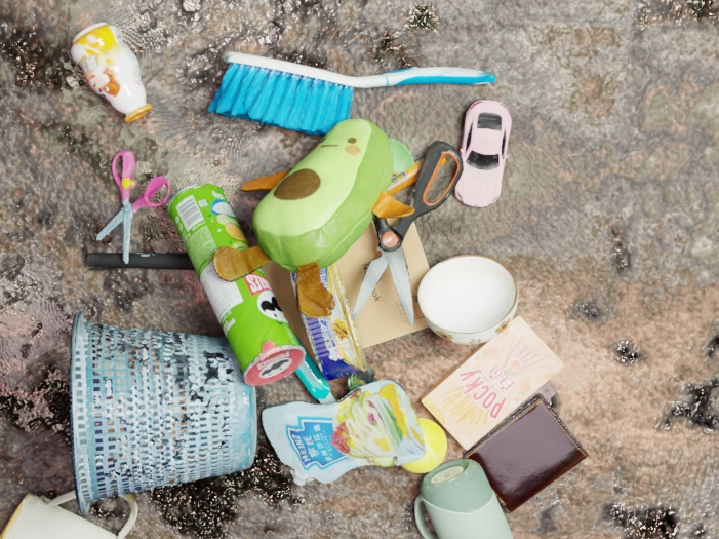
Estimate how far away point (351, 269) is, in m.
1.123
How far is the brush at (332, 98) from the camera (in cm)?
106.9
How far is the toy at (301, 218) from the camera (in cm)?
100.6
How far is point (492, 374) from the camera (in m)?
1.116
